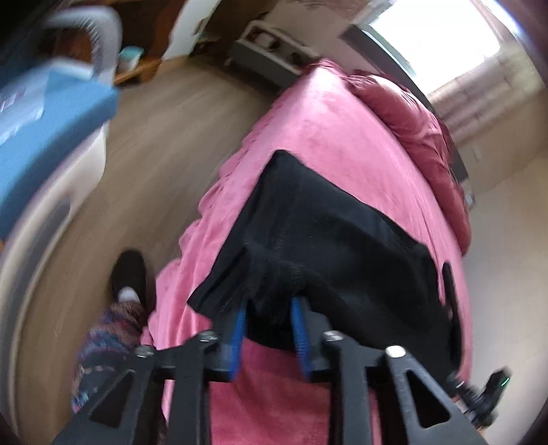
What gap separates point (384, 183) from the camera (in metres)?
0.398

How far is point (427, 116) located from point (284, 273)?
144.6 cm

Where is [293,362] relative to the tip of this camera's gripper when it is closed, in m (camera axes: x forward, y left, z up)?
(0.023, -0.021, -0.069)

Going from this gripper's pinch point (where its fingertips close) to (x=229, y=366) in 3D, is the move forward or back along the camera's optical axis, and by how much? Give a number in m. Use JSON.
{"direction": "back", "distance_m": 0.068}

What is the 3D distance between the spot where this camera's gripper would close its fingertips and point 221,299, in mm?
35

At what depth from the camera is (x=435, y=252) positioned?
0.486 metres

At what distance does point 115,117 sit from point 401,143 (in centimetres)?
139.2

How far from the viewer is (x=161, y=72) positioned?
81.9 cm

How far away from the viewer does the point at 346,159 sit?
0.343 metres

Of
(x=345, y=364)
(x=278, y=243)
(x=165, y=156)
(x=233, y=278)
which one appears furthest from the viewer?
(x=165, y=156)

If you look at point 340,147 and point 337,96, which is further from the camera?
point 337,96

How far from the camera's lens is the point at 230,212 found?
0.768ft

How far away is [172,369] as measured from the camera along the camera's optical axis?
2.30 inches

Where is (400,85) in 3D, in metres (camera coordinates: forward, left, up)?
(1.043, -1.013, 1.174)

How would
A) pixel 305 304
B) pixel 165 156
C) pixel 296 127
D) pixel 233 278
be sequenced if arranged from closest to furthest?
pixel 305 304
pixel 233 278
pixel 296 127
pixel 165 156

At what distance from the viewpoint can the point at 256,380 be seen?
134mm

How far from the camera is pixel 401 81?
3.500 feet

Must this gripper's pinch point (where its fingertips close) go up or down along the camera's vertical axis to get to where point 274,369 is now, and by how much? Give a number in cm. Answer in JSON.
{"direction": "down", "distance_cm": 6.9}

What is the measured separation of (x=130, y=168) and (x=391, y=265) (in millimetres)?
778

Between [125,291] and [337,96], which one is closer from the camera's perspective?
[125,291]

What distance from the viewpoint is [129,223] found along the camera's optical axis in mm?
543

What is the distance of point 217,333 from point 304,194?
0.564 feet

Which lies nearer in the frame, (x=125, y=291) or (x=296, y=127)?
(x=296, y=127)

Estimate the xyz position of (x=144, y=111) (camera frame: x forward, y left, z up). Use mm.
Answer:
(684, 550, 565)

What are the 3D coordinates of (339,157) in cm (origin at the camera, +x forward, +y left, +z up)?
(33.1, -12.3, 14.0)

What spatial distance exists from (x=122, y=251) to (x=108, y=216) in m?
0.125

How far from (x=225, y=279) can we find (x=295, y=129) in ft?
0.959
